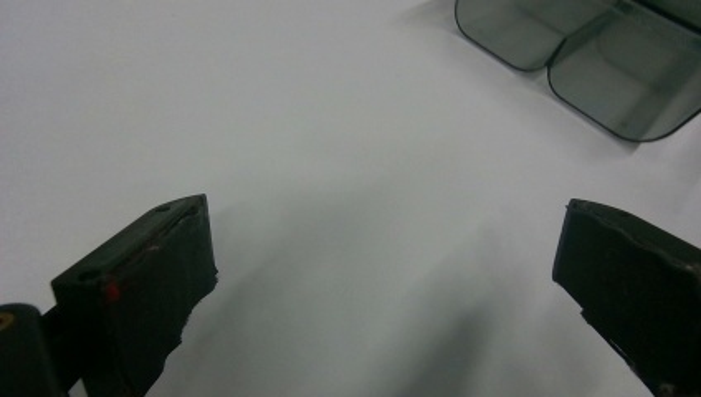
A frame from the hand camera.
From where the picture was taken, the point at x=37, y=263 is about 0.106 meters away.
Of the point at x=602, y=138 and the box near x=597, y=57, the lower depth value goes to the point at x=602, y=138.
The z-distance from the camera to the point at x=60, y=144 is 0.130 meters.
In terms of distance to the camera, between the point at x=106, y=53 and the point at x=634, y=243 the larger belongs to the point at x=106, y=53.
The distance between the camera and the point at x=622, y=199 comes out to 0.151 meters.
